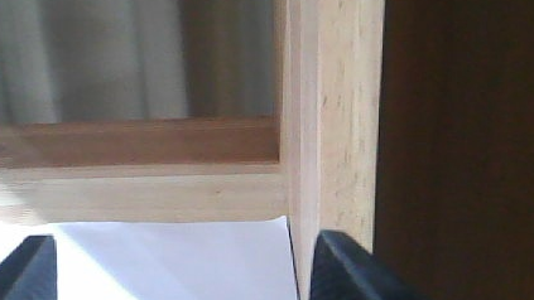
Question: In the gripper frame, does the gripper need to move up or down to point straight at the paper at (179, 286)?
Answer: It's down in the gripper's frame.

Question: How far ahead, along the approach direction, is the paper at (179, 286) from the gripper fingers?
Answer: Roughly 18.0 cm ahead of the tips.

